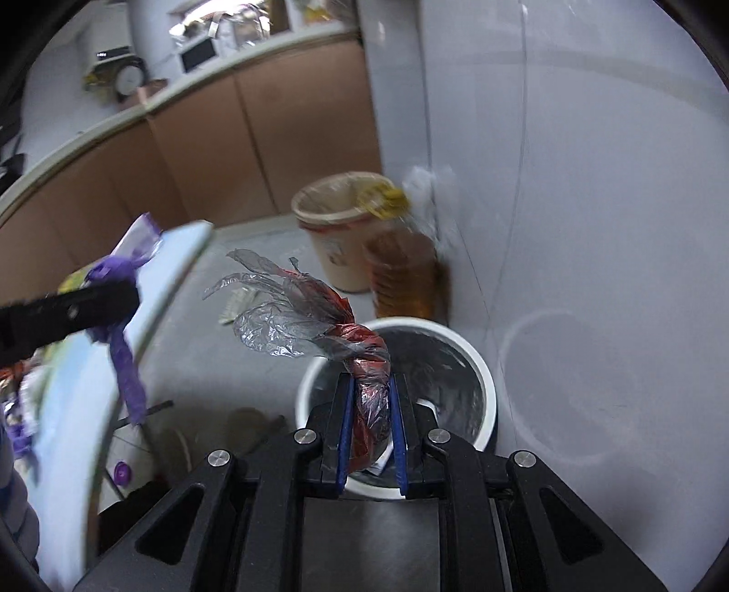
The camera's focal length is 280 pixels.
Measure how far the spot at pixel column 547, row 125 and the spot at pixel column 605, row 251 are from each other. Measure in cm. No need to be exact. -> 10 cm
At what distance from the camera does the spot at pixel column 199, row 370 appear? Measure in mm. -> 721 mm
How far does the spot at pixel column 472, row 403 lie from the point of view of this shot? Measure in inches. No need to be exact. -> 14 in
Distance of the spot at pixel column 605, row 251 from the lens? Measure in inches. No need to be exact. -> 4 in
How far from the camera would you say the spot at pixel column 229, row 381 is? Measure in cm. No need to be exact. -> 68 cm
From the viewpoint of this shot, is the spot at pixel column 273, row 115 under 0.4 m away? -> no
